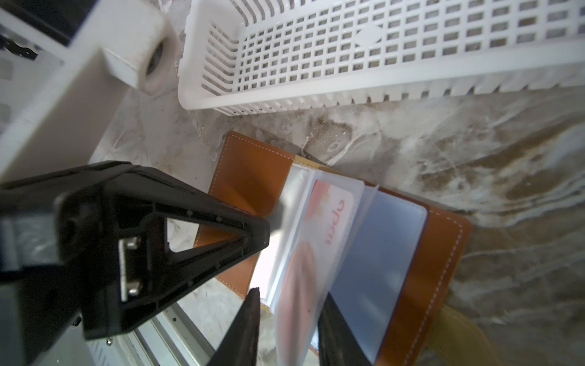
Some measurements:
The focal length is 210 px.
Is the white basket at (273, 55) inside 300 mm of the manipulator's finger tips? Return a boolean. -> true
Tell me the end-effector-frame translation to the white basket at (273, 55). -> left by 10 mm / up by 98 mm / forward by 135 mm
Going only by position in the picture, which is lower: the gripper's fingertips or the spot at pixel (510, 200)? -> the gripper's fingertips
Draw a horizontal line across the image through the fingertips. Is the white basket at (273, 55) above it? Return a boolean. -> true
